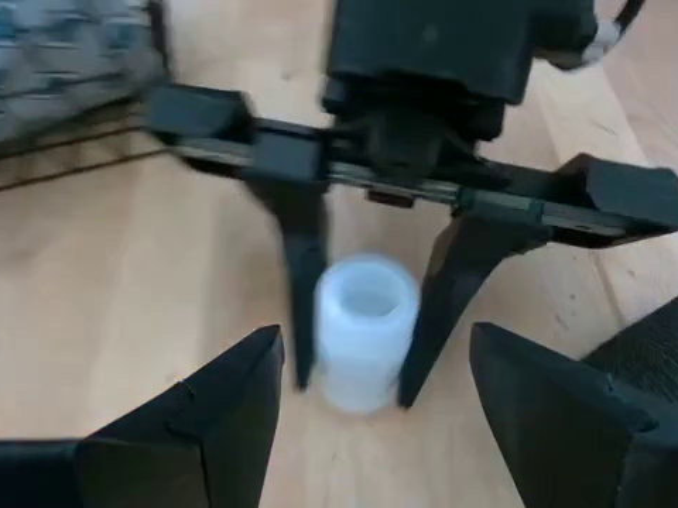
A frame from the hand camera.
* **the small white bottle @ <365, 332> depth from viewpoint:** 5.3 in
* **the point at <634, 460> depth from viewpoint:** 2.2 in
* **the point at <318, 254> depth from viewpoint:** 6.0 in
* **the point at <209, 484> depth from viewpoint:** 2.4 in
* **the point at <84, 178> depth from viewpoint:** 9.9 in
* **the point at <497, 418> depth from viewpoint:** 3.6 in
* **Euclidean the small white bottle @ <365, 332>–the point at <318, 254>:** 1.3 in
